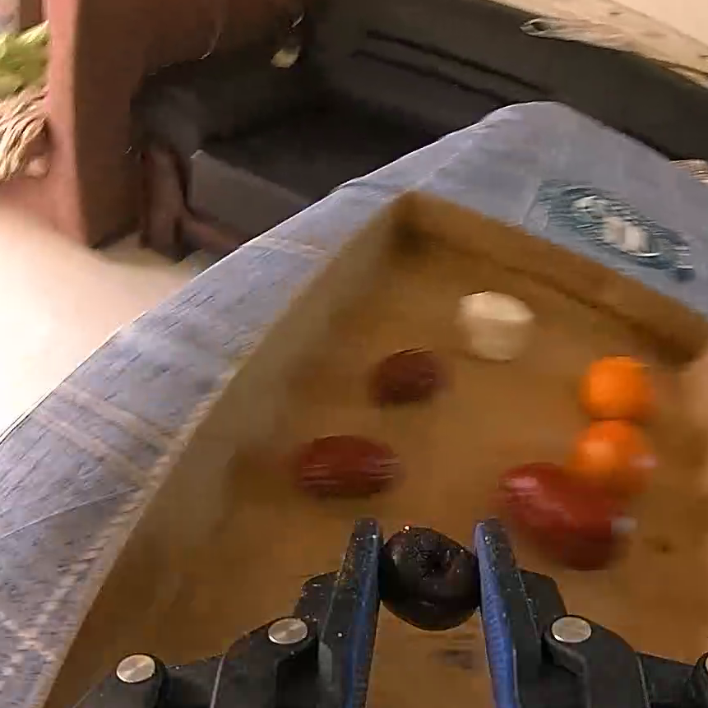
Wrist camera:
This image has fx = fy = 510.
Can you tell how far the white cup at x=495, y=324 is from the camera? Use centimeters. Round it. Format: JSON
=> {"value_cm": 23}
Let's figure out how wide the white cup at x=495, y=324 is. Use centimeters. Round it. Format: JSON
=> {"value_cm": 3}
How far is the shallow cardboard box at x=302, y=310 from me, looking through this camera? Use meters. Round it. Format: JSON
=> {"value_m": 0.19}
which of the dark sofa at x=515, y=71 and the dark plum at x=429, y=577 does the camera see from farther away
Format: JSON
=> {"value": "dark sofa"}
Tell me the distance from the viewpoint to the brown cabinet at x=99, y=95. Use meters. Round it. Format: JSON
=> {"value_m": 0.91}
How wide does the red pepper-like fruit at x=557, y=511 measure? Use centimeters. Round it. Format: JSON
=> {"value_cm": 3}
